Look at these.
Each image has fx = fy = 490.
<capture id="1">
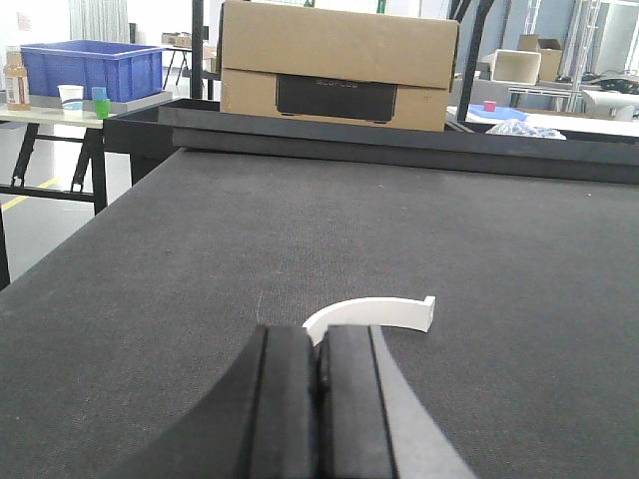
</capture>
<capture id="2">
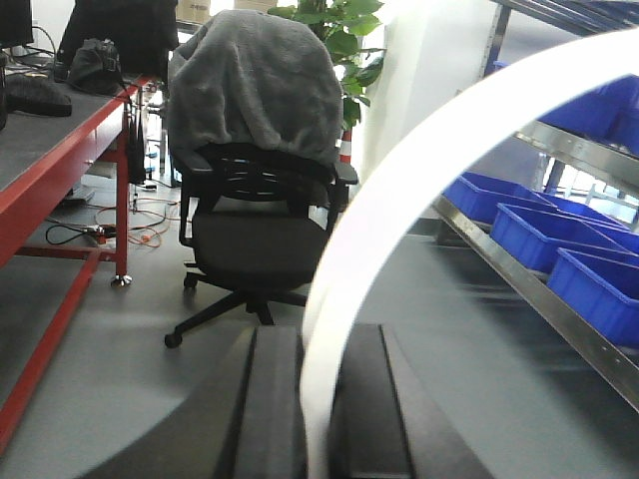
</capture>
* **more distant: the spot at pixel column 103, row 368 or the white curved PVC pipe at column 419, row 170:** the spot at pixel column 103, row 368
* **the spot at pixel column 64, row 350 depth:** 63.9 in
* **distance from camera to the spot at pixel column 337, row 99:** 72.7 in
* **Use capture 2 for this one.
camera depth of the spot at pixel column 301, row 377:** 3.3 in
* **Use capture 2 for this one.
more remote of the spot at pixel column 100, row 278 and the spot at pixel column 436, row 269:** the spot at pixel column 436, row 269
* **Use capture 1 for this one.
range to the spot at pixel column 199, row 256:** 21.3 in
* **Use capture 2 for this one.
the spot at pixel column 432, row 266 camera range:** 99.7 in
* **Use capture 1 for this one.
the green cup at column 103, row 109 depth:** 54.8 in
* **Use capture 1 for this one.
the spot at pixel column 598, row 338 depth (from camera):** 17.6 in
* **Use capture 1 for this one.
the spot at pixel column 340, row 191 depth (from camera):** 32.2 in
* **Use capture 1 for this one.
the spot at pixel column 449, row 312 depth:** 18.4 in
